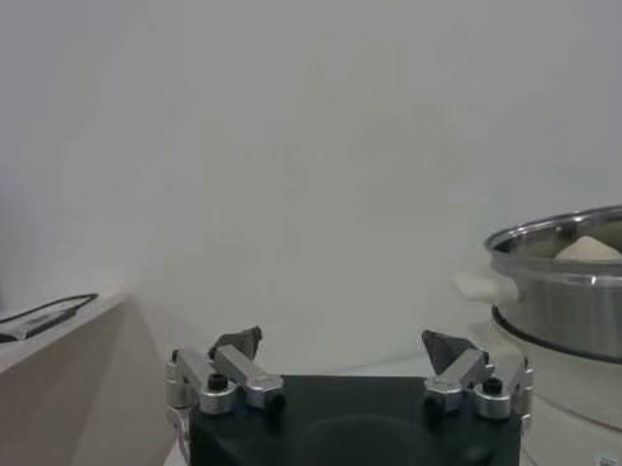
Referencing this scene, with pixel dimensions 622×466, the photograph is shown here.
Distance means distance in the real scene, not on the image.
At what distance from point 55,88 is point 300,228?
43.5 cm

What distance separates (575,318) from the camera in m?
0.300

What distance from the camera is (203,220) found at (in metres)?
0.669

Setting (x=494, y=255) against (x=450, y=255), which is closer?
(x=494, y=255)

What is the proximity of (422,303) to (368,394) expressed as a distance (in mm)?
544

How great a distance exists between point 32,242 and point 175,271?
23.4 cm

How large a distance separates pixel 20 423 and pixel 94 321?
0.228m

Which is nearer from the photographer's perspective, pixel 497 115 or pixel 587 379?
pixel 587 379

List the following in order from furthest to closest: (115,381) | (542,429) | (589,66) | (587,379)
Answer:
(115,381)
(589,66)
(542,429)
(587,379)

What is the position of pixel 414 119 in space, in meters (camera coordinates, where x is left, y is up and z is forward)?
(-0.162, 0.176, 0.641)

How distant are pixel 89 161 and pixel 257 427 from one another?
0.645 meters

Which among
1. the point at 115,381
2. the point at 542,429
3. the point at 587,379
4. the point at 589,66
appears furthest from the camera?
the point at 115,381

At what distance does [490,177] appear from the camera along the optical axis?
647 mm

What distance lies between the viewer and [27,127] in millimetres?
660

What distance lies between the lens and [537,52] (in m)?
0.625

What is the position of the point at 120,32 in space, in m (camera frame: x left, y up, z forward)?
(0.288, 0.304, 0.640)

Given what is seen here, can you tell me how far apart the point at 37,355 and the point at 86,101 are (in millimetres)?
421

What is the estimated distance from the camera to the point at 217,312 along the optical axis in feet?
2.256

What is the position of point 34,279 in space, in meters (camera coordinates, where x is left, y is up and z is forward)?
(0.448, -0.075, 0.689)

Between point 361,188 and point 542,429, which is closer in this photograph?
point 542,429

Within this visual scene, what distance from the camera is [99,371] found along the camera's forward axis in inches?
27.82

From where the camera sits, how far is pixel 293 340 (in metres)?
0.689

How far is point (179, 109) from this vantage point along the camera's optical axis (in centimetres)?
65.0
